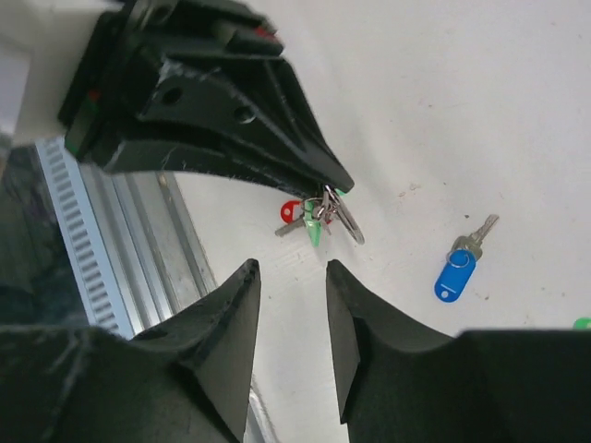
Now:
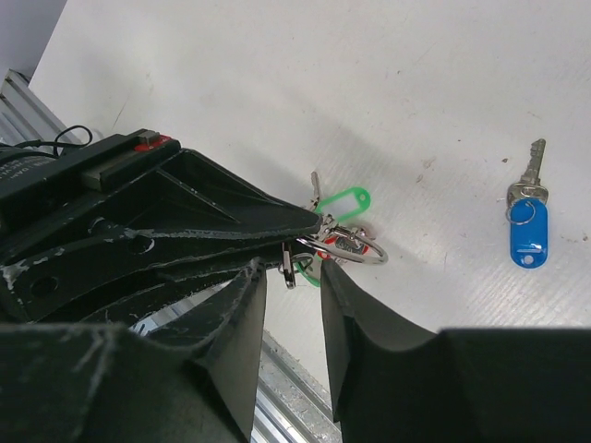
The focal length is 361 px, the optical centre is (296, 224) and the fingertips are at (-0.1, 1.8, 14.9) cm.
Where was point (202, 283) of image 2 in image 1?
[247, 175]
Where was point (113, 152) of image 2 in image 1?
[242, 20]
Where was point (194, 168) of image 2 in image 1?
[280, 79]
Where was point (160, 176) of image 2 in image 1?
[263, 67]
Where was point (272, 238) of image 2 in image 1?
[320, 176]
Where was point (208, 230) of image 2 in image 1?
[287, 138]
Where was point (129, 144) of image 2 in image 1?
[253, 22]
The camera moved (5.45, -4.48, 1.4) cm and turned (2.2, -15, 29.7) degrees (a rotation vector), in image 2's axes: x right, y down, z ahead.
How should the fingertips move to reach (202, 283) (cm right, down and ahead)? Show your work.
In image 1: (247, 175)
Lens distortion: small
Corrected for the turn = (247, 175) rotated by (-2.2, 15, -29.7) degrees = (324, 195)
Disparity in x = 324 − 202 = 122 px
Pixels from centre = 324 − 296 = 28 px
Depth = (focal length × move right − pixels from centre × move ahead) ÷ disparity = (361 × 5.45 − 28 × 1.4) ÷ 122 = (1967.45 − 39.2) ÷ 122 = 1928.25 ÷ 122 = 15.8 cm
Right of the camera = (x − centre x) × depth ÷ focal length = (202 − 296) × 15.8 ÷ 361 = -4.1 cm
Down from the camera = (y − centre y) × depth ÷ focal length = (283 − 224) × 15.8 ÷ 361 = 2.6 cm
Offset = (right, down, depth) − fingertips = (-4.1, 2.6, 15.8) − (-0.1, 1.8, 14.9) = (-4.0, 0.8, 0.9) cm
Between the fingers? maybe
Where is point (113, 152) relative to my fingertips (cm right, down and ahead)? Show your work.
In image 1: (242, 20)
Lens distortion: small
Corrected for the turn = (242, 20) rotated by (-2.2, 15, -29.7) degrees = (248, 72)
Disparity in x = 248 − 113 = 135 px
Pixels from centre = 248 − 296 = -48 px
Depth = (focal length × move right − pixels from centre × move ahead) ÷ disparity = (361 × 5.45 − (-48) × 1.4) ÷ 135 = (1967.45 − (-67.2)) ÷ 135 = 2034.65 ÷ 135 = 15.1 cm
Right of the camera = (x − centre x) × depth ÷ focal length = (113 − 296) × 15.1 ÷ 361 = -7.7 cm
Down from the camera = (y − centre y) × depth ÷ focal length = (152 − 224) × 15.1 ÷ 361 = -3.0 cm
Offset = (right, down, depth) − fingertips = (-7.7, -3.0, 15.1) − (-0.1, 1.8, 14.9) = (-7.6, -4.8, 0.2) cm
Between the fingers? no
